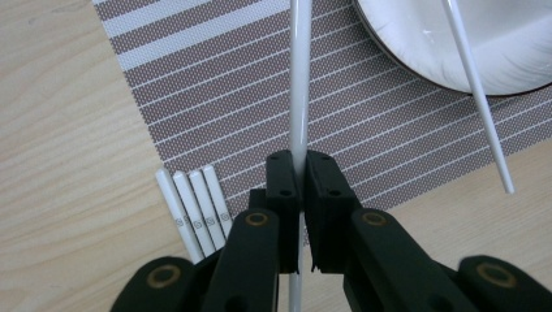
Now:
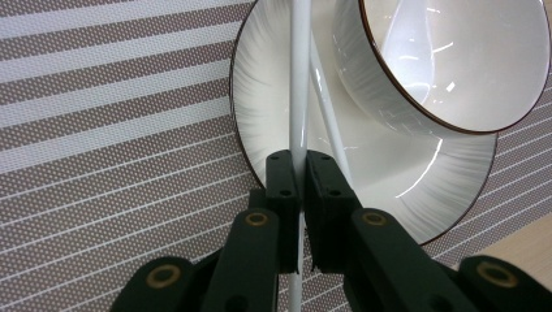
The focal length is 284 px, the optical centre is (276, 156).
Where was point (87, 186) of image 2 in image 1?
[225, 62]
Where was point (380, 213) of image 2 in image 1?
on the gripper
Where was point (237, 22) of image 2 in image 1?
out of view
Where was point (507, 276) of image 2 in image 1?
on the gripper
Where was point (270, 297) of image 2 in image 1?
on the gripper
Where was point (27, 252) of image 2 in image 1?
[191, 115]
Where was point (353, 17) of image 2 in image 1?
out of view
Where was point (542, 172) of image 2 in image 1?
out of view
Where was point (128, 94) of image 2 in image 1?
out of view
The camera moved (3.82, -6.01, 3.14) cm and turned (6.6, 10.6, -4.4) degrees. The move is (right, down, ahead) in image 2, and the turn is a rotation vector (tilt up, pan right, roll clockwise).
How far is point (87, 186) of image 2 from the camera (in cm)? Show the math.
Same point in image 1: (225, 62)
Lens distortion: small
Without the rotation = (225, 62) rotated by (-6.6, -10.6, 4.4) degrees = (177, 88)
Parallax in y = 88 − 186 = -98 px
Pixels from centre = 88 − 156 = -68 px
Depth = (focal length × move down − pixels from centre × move ahead) / parallax = (284 × (-6.01) − (-68) × 3.14) / (-98) = (-1706.84 − (-213.52)) / (-98) = -1493.32 / (-98) = 15.2 cm
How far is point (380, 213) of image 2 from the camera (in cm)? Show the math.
Same point in image 1: it moves with the camera, so can't triangulate
Estimated depth ≈ 7.3 cm
